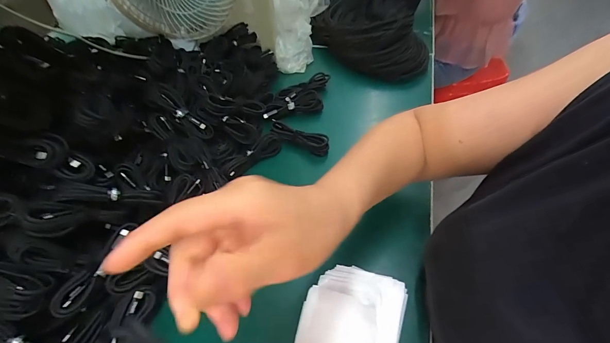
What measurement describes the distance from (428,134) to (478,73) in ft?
3.209

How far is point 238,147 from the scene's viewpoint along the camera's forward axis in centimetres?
46.9

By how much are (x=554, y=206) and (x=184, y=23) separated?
0.556 meters

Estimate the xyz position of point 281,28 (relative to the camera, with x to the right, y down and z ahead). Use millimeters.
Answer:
(-48, -291, 584)

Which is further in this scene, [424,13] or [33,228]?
[424,13]

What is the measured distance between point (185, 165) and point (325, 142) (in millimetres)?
218

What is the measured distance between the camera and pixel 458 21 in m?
0.851

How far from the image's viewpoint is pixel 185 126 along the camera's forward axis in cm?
45.7

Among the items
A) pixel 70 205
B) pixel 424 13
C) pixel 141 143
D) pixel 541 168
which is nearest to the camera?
pixel 541 168

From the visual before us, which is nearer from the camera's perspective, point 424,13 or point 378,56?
point 378,56

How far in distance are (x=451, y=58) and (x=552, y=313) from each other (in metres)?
0.937

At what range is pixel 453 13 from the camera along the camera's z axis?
2.720ft

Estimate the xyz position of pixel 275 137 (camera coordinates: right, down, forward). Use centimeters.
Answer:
(-5.0, -5.8, 48.1)

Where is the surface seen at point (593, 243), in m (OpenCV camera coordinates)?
(0.167, 0.042, 0.166)

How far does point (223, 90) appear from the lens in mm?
500

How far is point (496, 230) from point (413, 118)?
143 mm

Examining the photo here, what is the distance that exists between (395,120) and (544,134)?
0.449 feet

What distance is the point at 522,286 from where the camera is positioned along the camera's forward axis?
0.194m

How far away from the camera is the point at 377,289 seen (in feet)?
1.119

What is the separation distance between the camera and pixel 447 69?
101.5 centimetres

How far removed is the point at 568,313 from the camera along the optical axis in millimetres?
169

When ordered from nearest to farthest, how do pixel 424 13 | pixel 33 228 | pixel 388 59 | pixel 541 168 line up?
pixel 541 168 < pixel 33 228 < pixel 388 59 < pixel 424 13

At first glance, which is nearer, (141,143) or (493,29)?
(141,143)
